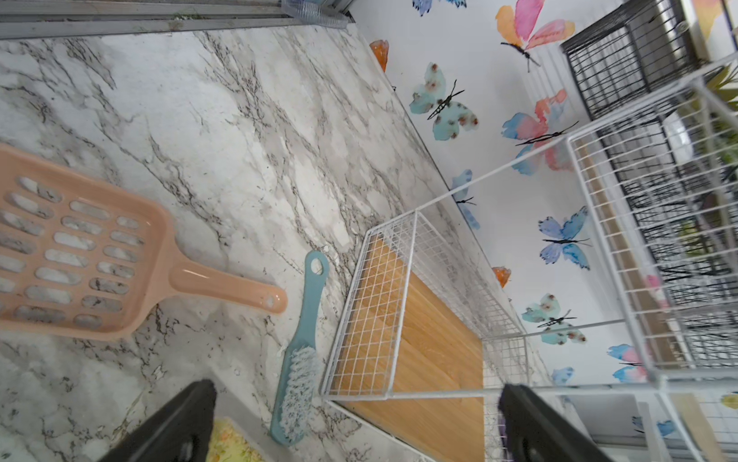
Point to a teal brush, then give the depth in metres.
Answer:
[302, 361], 0.265 metres

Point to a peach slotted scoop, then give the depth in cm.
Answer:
(43, 251), 16.2 cm

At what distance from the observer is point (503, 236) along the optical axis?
0.710 metres

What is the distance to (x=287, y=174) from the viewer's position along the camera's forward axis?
1.091ft

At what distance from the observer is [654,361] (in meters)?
0.147

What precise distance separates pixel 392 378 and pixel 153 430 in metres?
0.193

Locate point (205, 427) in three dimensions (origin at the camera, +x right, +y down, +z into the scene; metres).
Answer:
(-0.049, 0.055, 0.090)

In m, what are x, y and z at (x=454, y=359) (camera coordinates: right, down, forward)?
(0.122, 0.172, 0.445)

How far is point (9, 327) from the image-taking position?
153 millimetres

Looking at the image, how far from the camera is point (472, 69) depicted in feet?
1.883

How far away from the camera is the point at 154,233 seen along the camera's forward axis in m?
0.208

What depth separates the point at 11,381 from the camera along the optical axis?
15.1 cm

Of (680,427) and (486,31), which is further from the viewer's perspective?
(486,31)

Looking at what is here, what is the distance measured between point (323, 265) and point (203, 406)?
0.242m

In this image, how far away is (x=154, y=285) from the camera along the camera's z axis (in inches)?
7.56

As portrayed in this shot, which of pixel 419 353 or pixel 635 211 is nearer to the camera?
pixel 419 353

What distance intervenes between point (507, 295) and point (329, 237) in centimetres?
59.3

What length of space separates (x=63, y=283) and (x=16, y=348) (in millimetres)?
35

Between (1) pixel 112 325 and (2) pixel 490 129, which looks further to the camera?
(2) pixel 490 129
